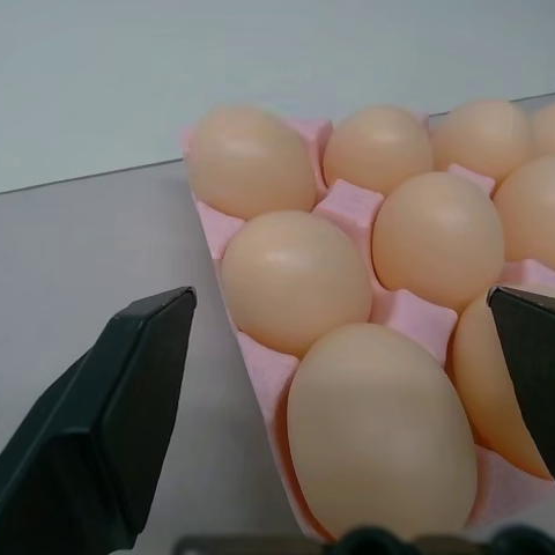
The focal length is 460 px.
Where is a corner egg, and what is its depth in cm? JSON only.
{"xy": [379, 434], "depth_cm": 8.4}
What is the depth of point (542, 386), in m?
0.082
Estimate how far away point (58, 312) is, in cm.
13.5
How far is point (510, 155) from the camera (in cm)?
15.7
